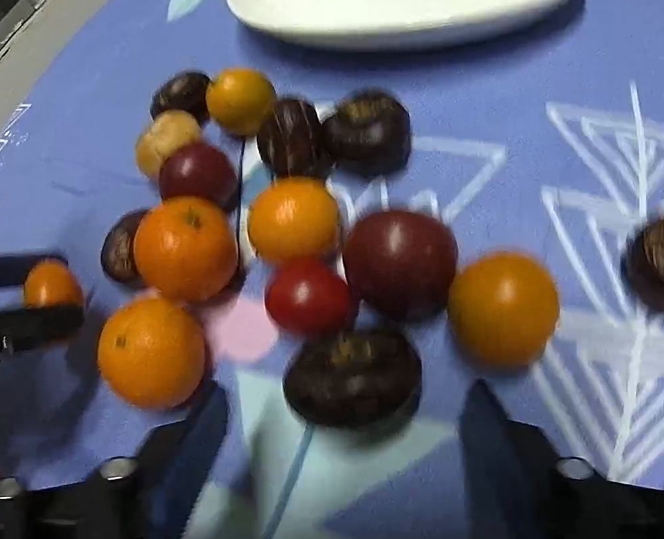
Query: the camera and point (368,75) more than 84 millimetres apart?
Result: Yes.
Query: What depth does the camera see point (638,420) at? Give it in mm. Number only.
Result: 106
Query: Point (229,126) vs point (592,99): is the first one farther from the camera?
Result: Yes.
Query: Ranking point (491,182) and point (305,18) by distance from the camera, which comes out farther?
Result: point (305,18)
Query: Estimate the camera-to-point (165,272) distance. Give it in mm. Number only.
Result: 151
